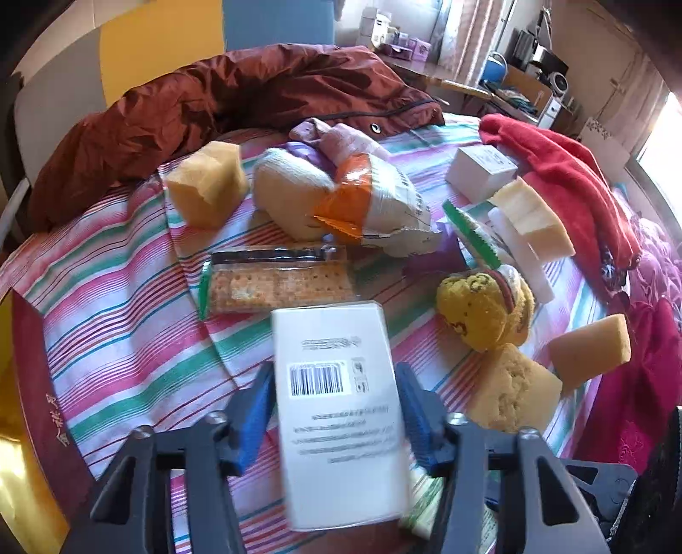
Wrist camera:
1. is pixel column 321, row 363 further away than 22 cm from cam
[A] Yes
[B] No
B
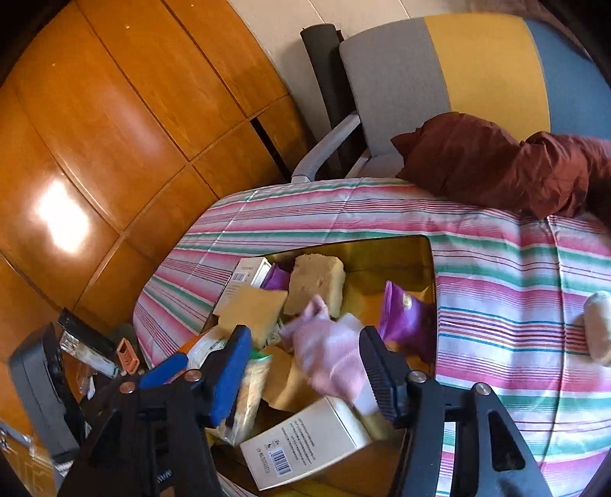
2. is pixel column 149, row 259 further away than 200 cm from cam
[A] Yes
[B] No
B
